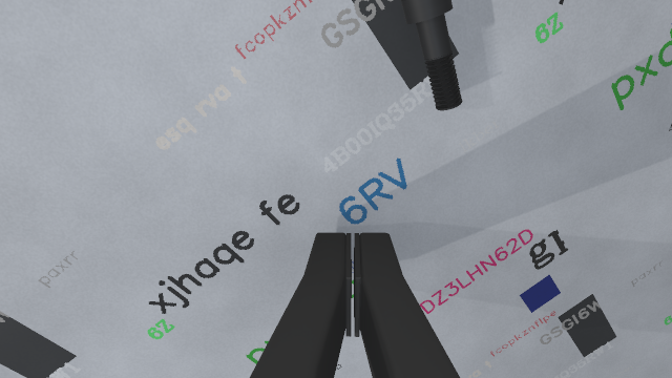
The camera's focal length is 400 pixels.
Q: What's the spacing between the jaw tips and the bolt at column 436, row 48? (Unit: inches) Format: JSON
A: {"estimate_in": 2.8}
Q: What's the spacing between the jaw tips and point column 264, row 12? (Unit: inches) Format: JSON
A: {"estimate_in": 3.2}
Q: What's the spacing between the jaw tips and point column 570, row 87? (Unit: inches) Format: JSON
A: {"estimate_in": 3.6}
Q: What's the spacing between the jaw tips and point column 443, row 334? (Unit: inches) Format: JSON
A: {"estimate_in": 2.4}
